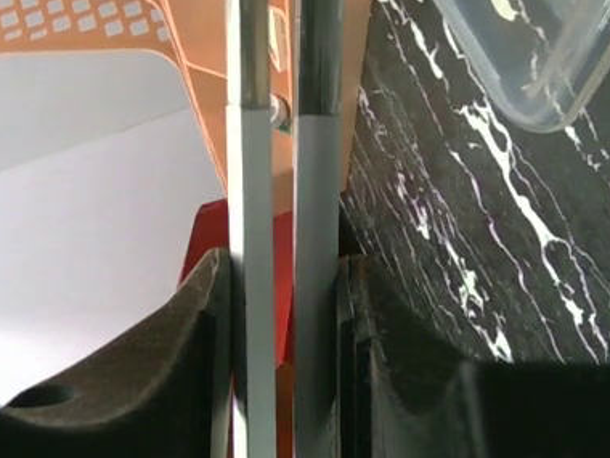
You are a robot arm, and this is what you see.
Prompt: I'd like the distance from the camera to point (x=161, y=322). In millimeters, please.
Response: 102 mm

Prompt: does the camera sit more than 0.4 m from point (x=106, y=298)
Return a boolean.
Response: True

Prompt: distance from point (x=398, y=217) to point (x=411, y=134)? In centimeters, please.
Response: 9.0 cm

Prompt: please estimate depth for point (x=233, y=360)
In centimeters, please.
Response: 12.8 cm

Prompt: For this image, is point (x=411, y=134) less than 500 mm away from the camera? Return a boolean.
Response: True

